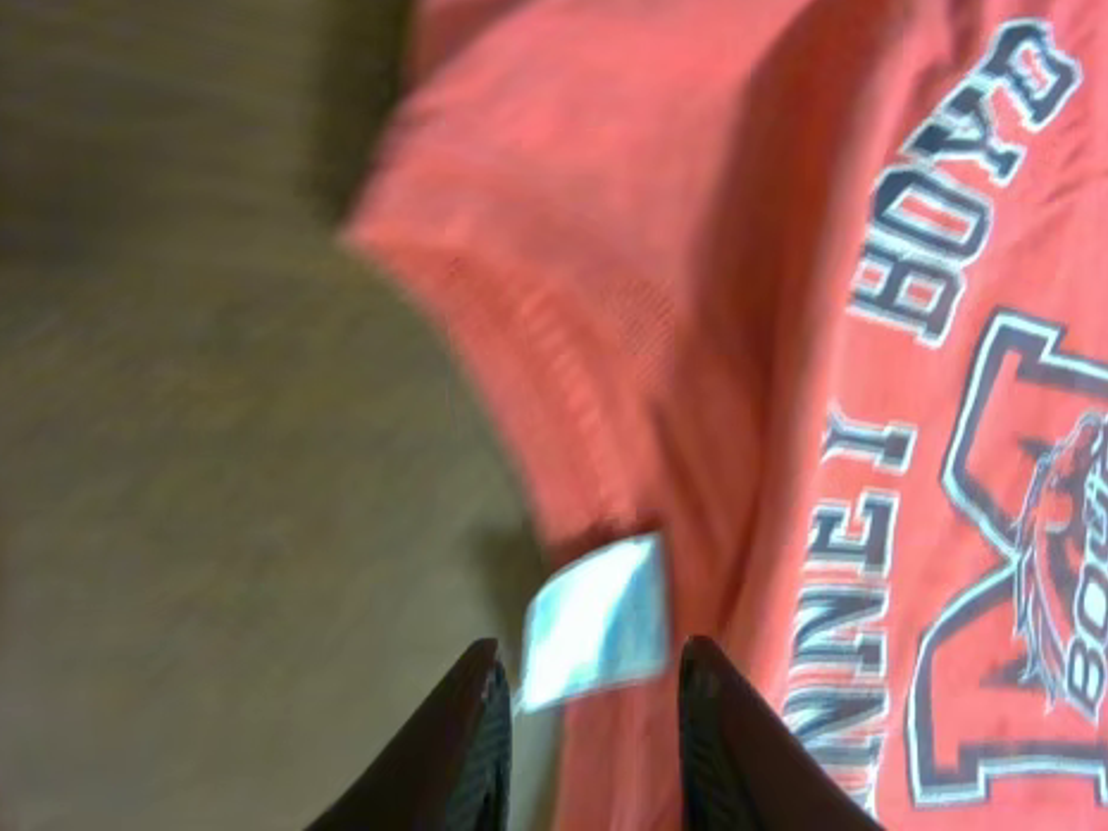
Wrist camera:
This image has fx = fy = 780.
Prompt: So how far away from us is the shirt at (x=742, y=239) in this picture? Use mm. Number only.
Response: 179

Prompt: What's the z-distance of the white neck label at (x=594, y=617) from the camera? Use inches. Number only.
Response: 6.6

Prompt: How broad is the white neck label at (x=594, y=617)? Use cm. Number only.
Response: 3.3

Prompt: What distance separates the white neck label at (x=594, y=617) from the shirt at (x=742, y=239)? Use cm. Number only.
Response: 9.2

